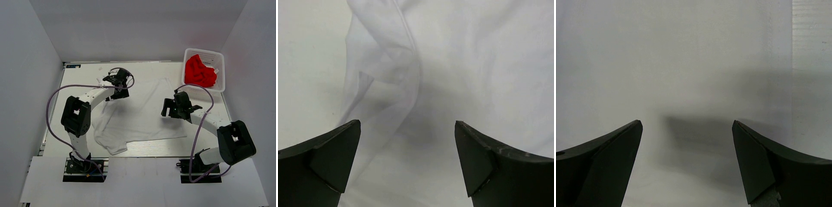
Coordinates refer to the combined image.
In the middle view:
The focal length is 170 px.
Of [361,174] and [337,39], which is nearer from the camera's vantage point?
[337,39]

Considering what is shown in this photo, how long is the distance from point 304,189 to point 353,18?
181 mm

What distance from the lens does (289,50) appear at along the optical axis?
8.22 inches

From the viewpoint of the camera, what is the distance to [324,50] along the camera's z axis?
206 millimetres

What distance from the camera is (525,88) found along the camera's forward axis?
0.669ft

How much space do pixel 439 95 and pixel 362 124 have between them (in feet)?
0.364

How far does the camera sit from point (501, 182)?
0.070 m

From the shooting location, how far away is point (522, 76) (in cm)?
20.0

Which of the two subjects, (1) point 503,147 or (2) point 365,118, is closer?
(1) point 503,147

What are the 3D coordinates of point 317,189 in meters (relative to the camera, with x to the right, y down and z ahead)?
(-0.049, 0.043, 0.086)

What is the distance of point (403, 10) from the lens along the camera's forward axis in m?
0.187

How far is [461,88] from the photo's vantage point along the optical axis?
0.209m

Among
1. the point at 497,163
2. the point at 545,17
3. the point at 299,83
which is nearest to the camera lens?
the point at 497,163

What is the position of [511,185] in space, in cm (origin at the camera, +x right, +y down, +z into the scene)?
(3.7, 3.0, 6.3)

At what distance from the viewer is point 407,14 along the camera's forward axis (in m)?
0.188

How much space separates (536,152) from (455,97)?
139 millimetres

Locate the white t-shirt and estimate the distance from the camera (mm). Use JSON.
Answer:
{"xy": [385, 73], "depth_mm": 210}

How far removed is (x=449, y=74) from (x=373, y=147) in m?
0.145
